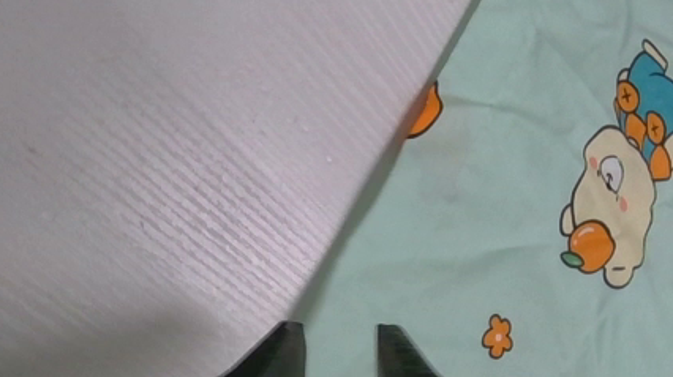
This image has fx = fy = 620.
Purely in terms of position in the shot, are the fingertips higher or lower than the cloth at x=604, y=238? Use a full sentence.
The fingertips are lower in the shot.

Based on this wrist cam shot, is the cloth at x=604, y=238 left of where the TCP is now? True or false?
false

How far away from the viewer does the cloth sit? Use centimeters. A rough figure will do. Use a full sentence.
Seen from the camera, the cloth lies at a depth of 28 centimetres.

